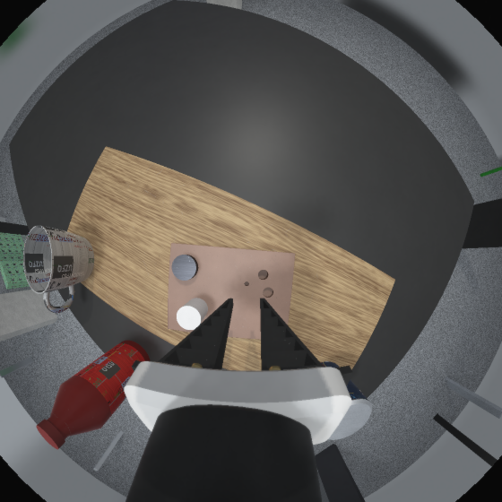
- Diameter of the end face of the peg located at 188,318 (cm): 3 centimeters
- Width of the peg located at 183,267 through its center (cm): 3 centimeters
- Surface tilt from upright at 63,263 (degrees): 2 deg
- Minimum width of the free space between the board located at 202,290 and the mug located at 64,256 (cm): 14 centimeters
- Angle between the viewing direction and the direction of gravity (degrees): 2 deg
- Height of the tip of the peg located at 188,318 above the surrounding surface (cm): 4 centimeters
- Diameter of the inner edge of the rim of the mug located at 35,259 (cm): 9 centimeters
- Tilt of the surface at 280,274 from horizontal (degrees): 0 deg
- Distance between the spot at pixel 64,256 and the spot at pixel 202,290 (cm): 20 centimeters
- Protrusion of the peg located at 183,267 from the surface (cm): 1 centimeter
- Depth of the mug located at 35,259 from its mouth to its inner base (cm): 10 centimeters
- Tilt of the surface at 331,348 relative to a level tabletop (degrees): 0 deg
